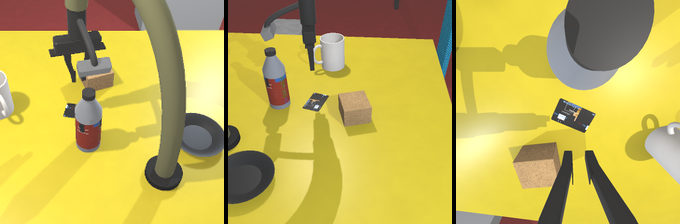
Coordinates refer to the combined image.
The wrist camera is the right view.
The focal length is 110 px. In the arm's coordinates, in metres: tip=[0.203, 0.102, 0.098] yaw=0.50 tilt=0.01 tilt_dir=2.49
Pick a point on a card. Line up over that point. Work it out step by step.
Card: pixel (573, 115)
Spot straight below the gripper: (574, 116)
Offset right in the image ≈ -0.003 m
Offset up in the image ≈ 0.001 m
Image right, in the arm's axes = (cos(yaw), sin(yaw)) = (cos(0.50), sin(0.50)) = (0.878, 0.479)
Image up, in the arm's axes = (-sin(yaw), cos(yaw)) = (-0.479, 0.878)
Move = offset right × image right + offset up × image up = -0.003 × (0.878, 0.479) + 0.001 × (-0.479, 0.878) = (-0.003, -0.001) m
Goal = tip + move = (0.203, 0.102) + (-0.003, -0.001) = (0.200, 0.101) m
Distance to move = √((-0.003)² + (-0.001)²) = 0.003 m
Lined up before the move (within 0.02 m)? 0.003 < 0.02, so yes
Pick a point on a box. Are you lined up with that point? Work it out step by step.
Box: pixel (537, 165)
Spot straight below the gripper: (574, 116)
Offset right in the image ≈ -0.077 m
Offset up in the image ≈ -0.084 m
Image right, in the arm's axes = (cos(yaw), sin(yaw)) = (cos(0.50), sin(0.50)) = (0.878, 0.479)
Image up, in the arm's axes = (-sin(yaw), cos(yaw)) = (-0.479, 0.878)
Move = offset right × image right + offset up × image up = -0.077 × (0.878, 0.479) + (-0.084) × (-0.479, 0.878) = (-0.027, -0.111) m
Goal = tip + move = (0.203, 0.102) + (-0.027, -0.111) = (0.176, -0.009) m
Distance to move = √((-0.027)² + (-0.111)²) = 0.114 m
Lined up (within 0.02 m)? 0.114 ≥ 0.02, so no
